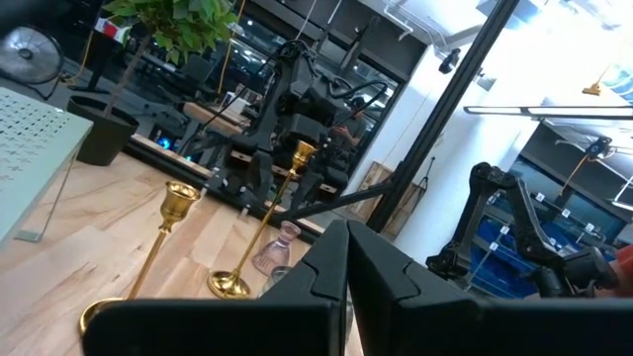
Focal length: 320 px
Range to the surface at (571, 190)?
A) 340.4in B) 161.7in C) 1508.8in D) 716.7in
B)
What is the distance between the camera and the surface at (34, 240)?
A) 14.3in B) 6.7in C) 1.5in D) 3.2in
A)
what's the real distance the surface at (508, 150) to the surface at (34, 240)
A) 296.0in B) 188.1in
B)
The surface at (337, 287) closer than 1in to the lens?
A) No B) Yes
A)
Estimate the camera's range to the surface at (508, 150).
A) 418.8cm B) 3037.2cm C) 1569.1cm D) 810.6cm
A)
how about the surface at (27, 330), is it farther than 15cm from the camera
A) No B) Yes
B)
